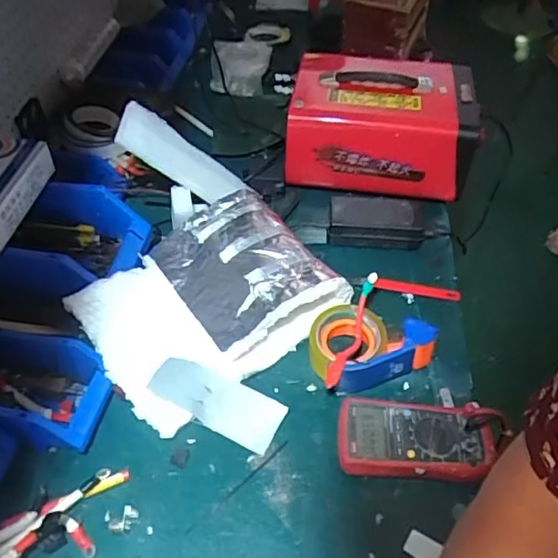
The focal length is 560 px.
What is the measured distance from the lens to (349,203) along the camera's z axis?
3.106 feet

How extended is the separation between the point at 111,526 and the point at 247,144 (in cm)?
69.3

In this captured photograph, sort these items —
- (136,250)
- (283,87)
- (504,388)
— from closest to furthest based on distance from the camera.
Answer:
(136,250) < (283,87) < (504,388)

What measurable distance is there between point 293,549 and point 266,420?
148 mm

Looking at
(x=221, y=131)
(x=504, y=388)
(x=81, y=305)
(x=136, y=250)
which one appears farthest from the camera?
(x=504, y=388)

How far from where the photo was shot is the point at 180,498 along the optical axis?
63.2 cm

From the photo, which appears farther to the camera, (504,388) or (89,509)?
(504,388)

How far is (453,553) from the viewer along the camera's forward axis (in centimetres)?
36.7

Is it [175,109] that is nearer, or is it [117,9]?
[175,109]

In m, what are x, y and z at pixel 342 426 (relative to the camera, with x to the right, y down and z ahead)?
(0.074, 0.174, 0.653)

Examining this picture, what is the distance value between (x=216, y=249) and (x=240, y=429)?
24.9 cm

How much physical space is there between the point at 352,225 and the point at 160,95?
0.482 m

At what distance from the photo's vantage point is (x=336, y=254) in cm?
90.2

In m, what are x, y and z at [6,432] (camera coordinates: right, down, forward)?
(-0.311, 0.175, 0.634)

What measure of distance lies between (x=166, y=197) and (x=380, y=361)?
473 mm

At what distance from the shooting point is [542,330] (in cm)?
242.5

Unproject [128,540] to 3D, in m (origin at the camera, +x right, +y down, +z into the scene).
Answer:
(-0.162, 0.280, 0.598)

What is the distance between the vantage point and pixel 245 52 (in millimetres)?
1241

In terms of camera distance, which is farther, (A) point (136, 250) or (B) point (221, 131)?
(B) point (221, 131)

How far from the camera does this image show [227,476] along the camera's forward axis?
0.649 metres

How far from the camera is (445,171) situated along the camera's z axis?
921 mm

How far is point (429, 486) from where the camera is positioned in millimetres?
643

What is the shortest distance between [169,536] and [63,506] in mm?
121
